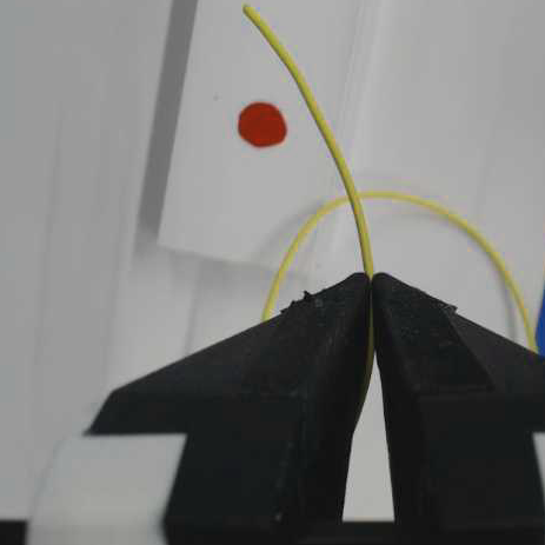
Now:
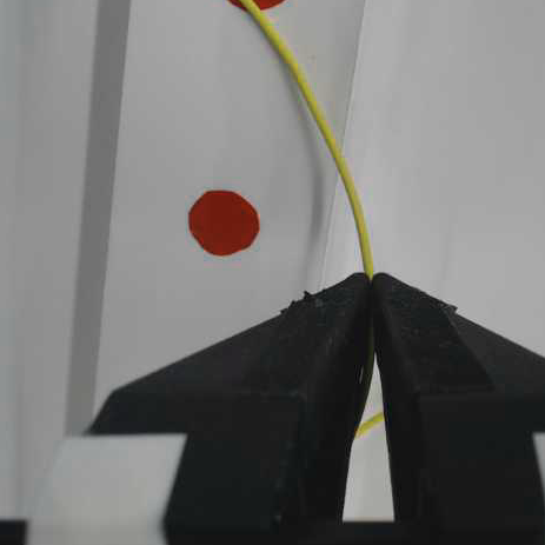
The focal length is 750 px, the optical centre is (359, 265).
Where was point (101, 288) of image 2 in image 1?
[190, 23]
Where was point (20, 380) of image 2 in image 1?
[120, 95]
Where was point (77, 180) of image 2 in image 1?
out of view
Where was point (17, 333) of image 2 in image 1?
[122, 56]
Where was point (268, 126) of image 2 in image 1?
out of view
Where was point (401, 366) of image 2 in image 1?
on the gripper
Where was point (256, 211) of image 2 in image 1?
out of view
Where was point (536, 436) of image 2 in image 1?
on the gripper
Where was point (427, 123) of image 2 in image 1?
out of view
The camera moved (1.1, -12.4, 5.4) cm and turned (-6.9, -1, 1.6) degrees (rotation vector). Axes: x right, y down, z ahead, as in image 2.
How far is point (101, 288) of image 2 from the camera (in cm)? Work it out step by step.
Same point in image 1: (190, 23)
Lens distortion: small
With the camera's turn undone = (190, 23) rotated by (6.9, 1, -1.6) degrees = (188, -75)
Shift in y = -75 − 288 = -363 px
Pixels from centre = -75 − 265 = -340 px
Depth = (focal length × move down − pixels from centre × move ahead) ÷ shift = (750 × (-12.4) − (-340) × 5.4) ÷ (-363) = (-9300 − (-1836)) ÷ (-363) = -7464 ÷ (-363) = 20.6 cm
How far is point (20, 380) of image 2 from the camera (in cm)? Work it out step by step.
Same point in image 1: (120, 95)
Lens distortion: small
With the camera's turn undone = (120, 95) rotated by (6.9, 1, -1.6) degrees = (120, 5)
Shift in y = 5 − 380 = -375 px
Pixels from centre = 5 − 265 = -260 px
Depth = (focal length × move down − pixels from centre × move ahead) ÷ shift = (750 × (-12.4) − (-260) × 5.4) ÷ (-375) = (-9300 − (-1404)) ÷ (-375) = -7896 ÷ (-375) = 21.1 cm
